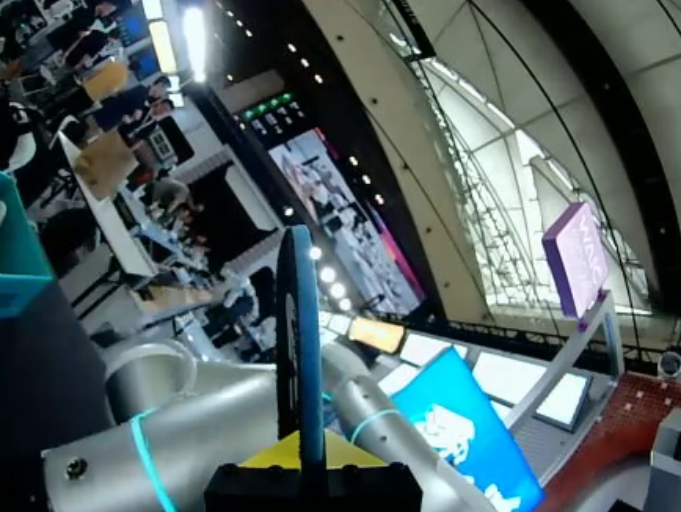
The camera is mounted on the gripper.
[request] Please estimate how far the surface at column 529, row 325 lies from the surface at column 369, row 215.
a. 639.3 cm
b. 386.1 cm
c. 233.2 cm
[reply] b
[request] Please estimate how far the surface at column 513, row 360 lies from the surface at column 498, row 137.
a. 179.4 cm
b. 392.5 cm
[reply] b
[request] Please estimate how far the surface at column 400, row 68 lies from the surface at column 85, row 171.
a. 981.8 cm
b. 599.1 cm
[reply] b
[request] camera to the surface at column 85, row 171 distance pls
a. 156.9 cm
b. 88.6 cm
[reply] a
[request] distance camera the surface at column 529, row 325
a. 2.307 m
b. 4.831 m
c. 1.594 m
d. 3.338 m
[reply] b
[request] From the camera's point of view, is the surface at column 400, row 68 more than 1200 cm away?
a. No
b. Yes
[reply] a
